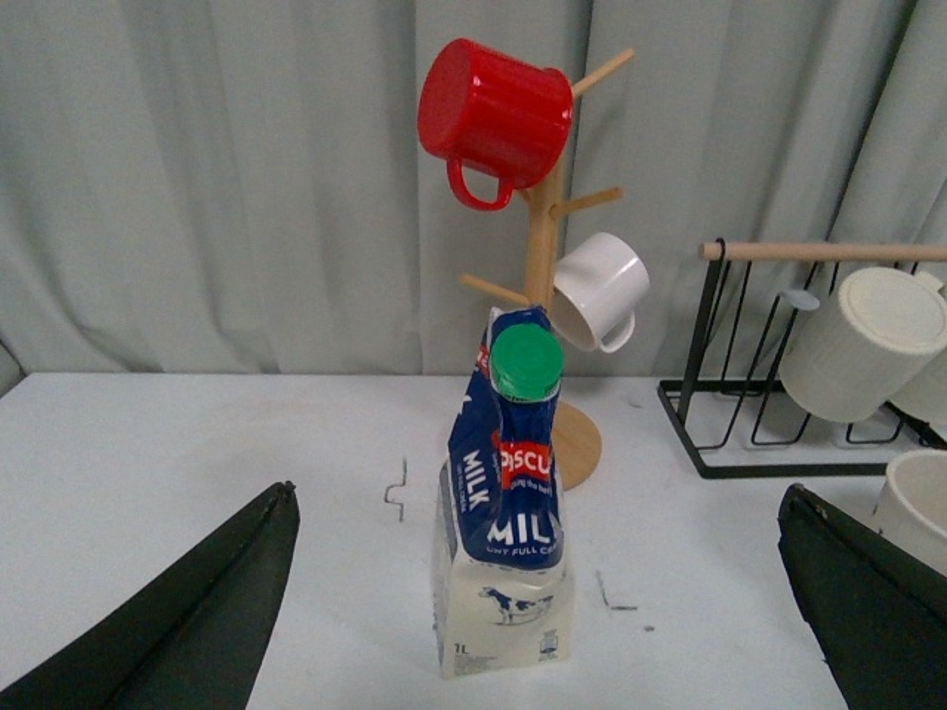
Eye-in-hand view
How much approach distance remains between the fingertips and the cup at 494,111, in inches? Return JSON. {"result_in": 11}
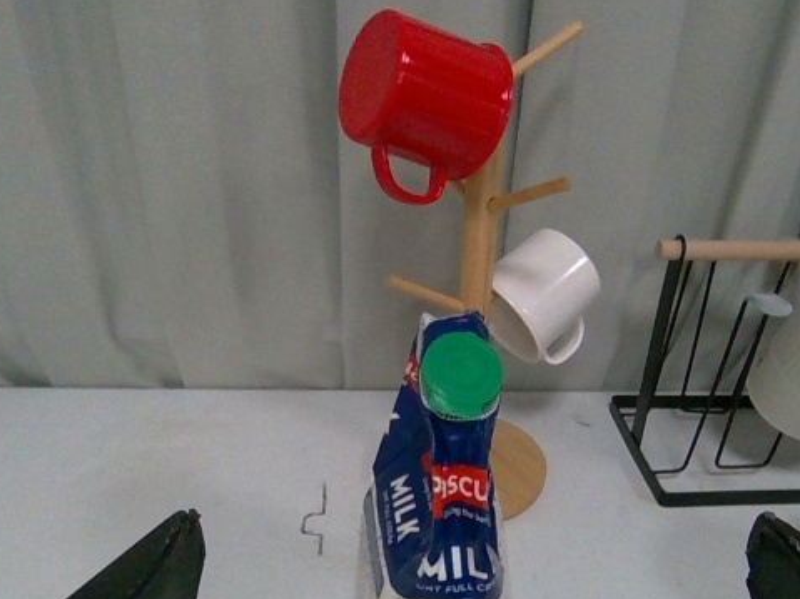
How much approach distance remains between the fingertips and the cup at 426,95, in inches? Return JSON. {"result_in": 11}
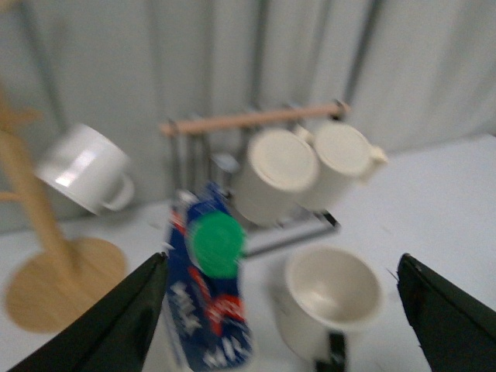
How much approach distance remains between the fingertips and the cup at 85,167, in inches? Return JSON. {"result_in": 7}
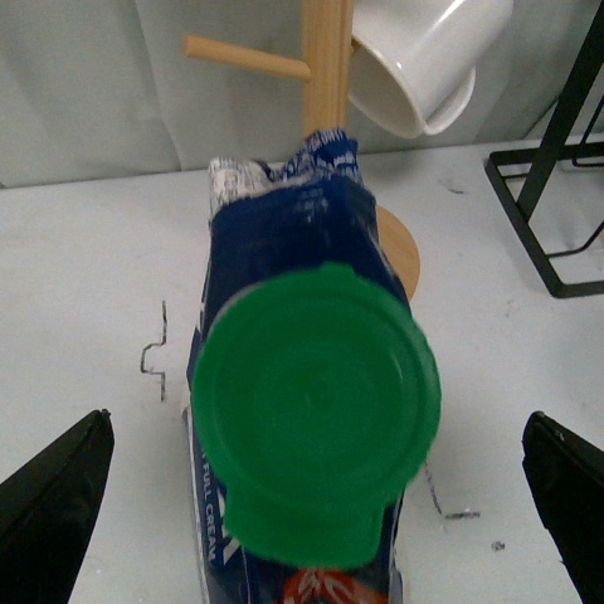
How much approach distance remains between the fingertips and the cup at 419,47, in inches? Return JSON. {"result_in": 6}
